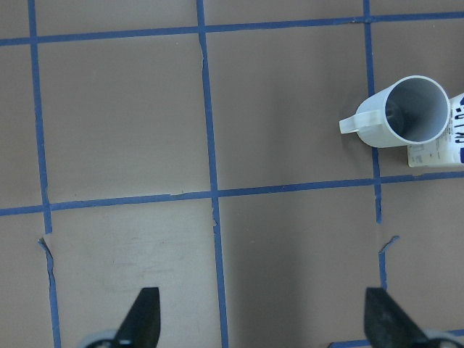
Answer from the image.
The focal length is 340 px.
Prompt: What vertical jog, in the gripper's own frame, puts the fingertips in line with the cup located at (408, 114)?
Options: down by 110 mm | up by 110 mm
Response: up by 110 mm

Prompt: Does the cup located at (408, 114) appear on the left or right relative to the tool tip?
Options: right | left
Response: right

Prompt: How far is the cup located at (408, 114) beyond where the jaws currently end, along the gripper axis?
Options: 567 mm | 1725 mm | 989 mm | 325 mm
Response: 325 mm

